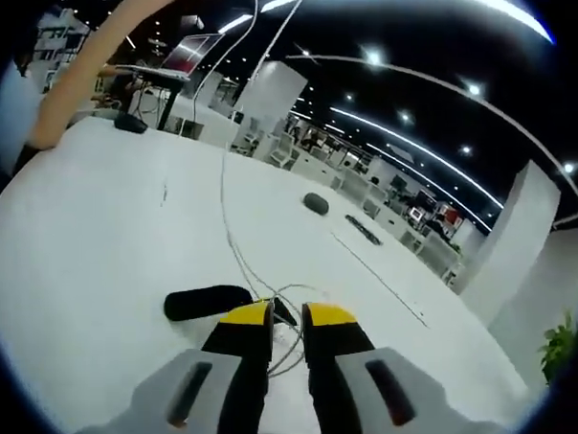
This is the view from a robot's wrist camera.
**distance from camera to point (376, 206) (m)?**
2.254 meters.

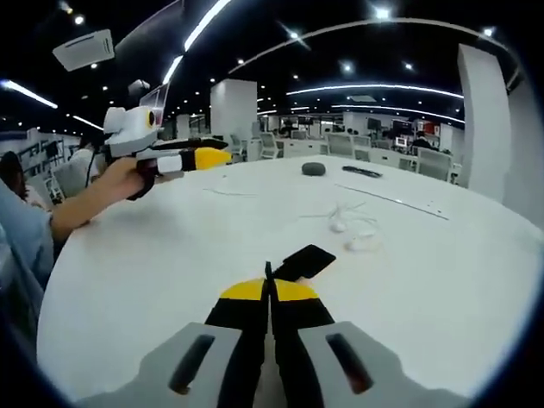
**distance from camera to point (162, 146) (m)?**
0.214 meters.

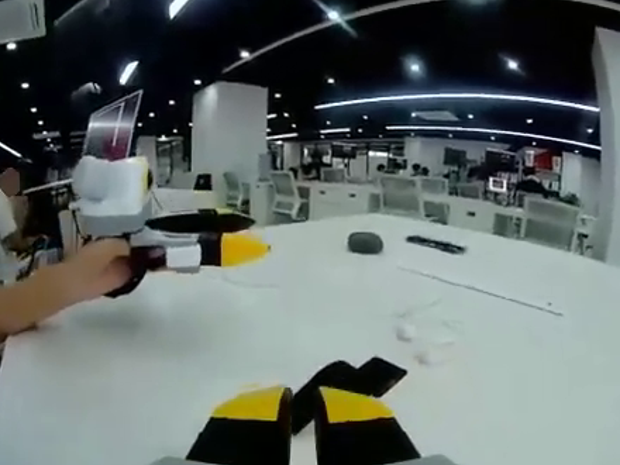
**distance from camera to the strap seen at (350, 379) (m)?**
0.203 meters.

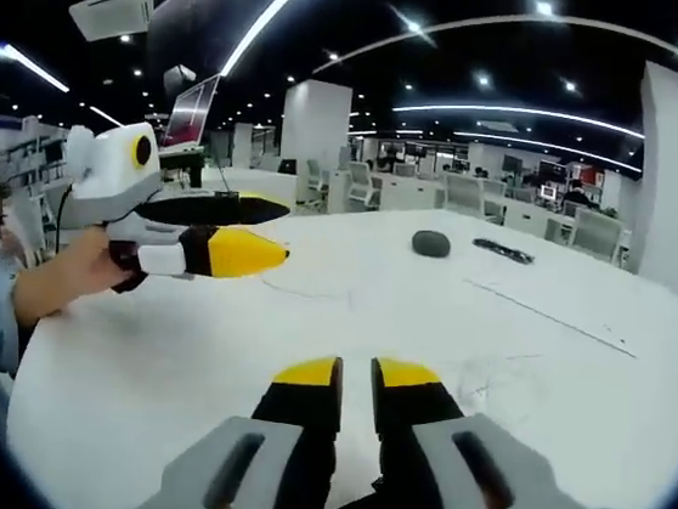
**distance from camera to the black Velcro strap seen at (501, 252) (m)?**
0.483 meters.

